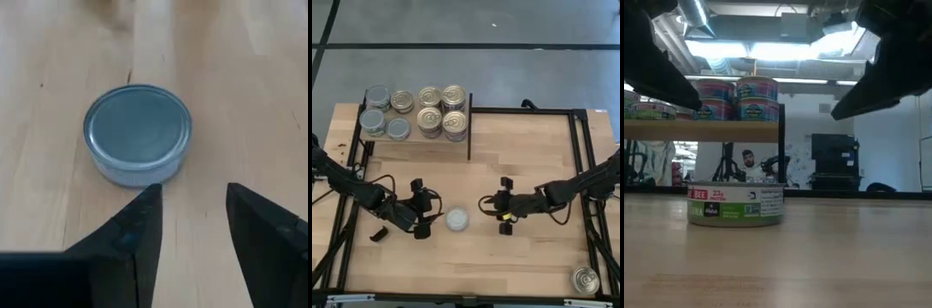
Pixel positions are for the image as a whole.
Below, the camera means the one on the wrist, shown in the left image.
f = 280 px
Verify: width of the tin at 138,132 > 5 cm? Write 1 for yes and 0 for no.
1
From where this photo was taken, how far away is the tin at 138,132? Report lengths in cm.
About 21.1 cm
